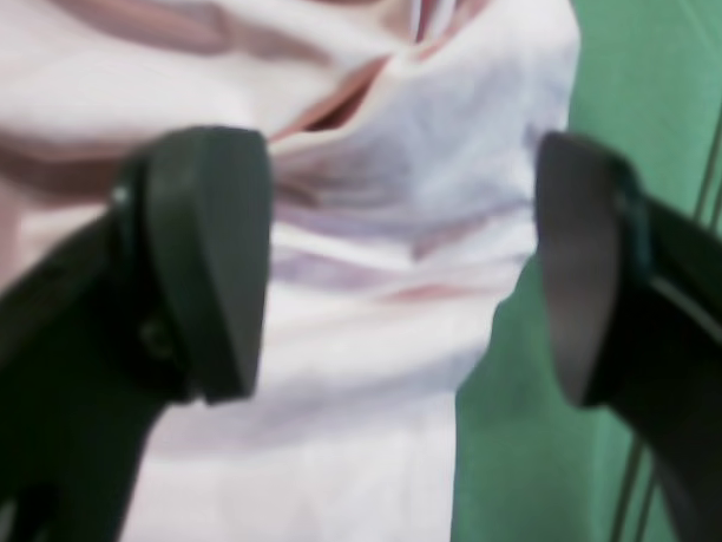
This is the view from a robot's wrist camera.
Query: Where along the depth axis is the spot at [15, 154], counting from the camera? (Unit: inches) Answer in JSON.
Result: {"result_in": 7.4}
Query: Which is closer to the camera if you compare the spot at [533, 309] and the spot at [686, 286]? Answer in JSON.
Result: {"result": "spot at [686, 286]"}
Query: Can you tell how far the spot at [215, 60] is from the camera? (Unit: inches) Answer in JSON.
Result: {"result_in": 7.8}
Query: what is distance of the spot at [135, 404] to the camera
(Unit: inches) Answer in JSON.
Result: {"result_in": 3.6}
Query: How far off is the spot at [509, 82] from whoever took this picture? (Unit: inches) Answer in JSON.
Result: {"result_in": 6.5}
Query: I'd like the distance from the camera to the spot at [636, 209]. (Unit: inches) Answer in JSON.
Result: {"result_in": 3.2}
